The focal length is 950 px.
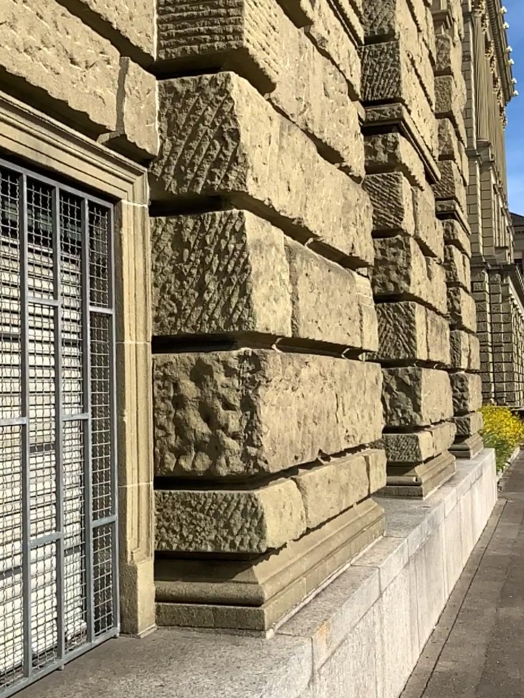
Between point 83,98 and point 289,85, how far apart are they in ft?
4.45

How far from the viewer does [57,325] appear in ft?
10.5

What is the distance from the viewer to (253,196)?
3.60m

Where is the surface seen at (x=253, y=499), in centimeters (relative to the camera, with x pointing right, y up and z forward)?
(-3, -53, 336)

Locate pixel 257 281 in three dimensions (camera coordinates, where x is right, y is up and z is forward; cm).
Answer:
(-2, 25, 352)

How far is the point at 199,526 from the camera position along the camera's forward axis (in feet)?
11.1

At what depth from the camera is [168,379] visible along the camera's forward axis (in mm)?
3376

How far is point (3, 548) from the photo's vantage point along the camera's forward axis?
2.69 m

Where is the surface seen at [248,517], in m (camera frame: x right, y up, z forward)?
(-0.05, -0.59, 3.36)

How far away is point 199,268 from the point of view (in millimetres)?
3441

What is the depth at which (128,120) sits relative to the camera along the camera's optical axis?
330 centimetres

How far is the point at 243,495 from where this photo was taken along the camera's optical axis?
3347 mm

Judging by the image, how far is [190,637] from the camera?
318cm
